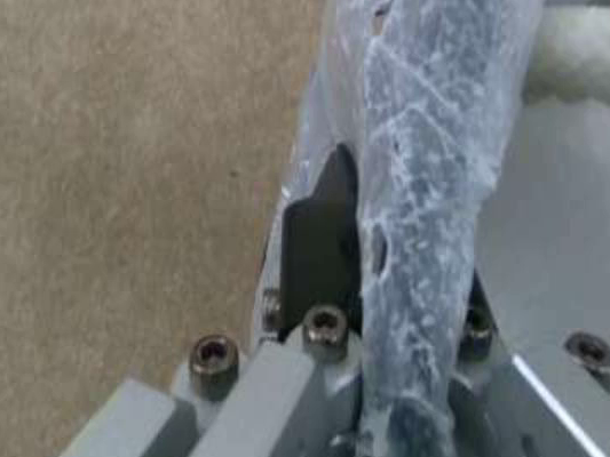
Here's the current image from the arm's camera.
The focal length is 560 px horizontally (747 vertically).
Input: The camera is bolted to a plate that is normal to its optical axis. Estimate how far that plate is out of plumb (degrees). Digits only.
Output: 67
